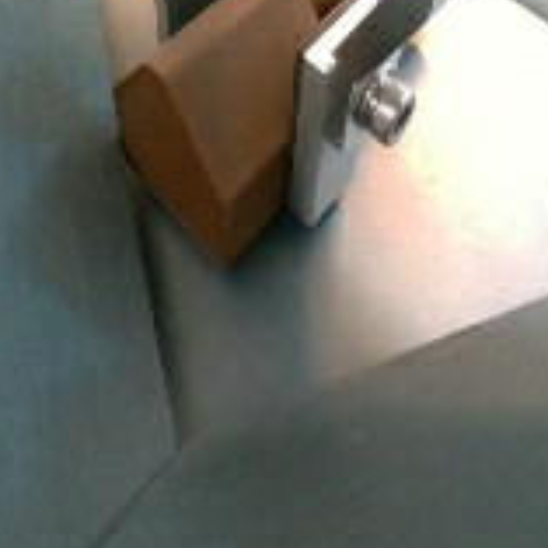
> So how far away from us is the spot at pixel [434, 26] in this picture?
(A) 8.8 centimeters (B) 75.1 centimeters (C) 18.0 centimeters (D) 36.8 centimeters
C
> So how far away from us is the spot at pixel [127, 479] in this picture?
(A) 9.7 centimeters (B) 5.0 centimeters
A
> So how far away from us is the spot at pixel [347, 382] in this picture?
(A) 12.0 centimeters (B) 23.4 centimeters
A
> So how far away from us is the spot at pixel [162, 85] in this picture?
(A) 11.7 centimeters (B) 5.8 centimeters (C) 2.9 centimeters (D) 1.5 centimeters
A
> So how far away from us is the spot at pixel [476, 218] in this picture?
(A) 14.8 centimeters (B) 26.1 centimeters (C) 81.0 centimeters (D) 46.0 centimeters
A
